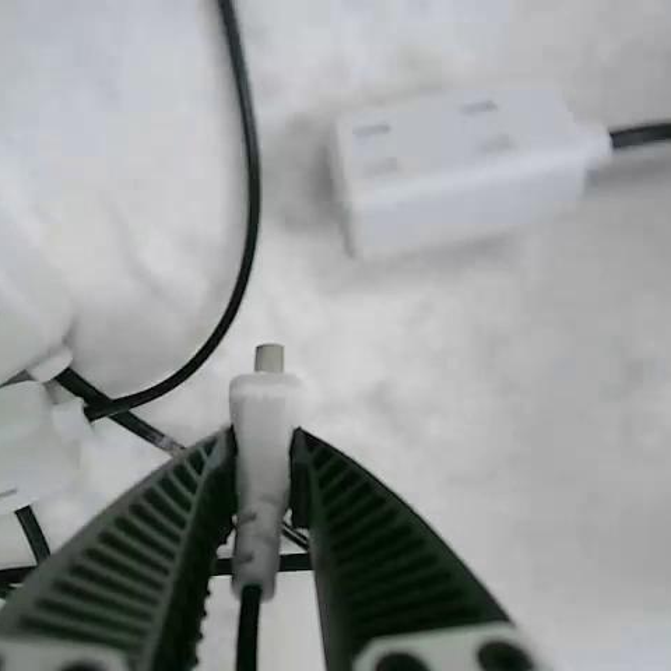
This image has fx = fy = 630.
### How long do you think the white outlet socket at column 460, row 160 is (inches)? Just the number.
2

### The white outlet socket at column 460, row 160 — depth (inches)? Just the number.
5

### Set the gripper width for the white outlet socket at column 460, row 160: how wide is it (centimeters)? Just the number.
3

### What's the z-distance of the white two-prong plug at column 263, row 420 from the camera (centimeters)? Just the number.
12

